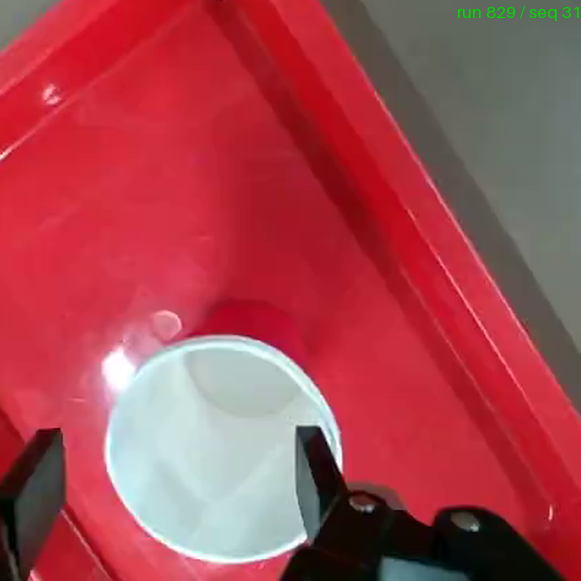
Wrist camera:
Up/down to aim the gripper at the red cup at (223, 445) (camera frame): down
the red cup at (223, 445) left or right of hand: right
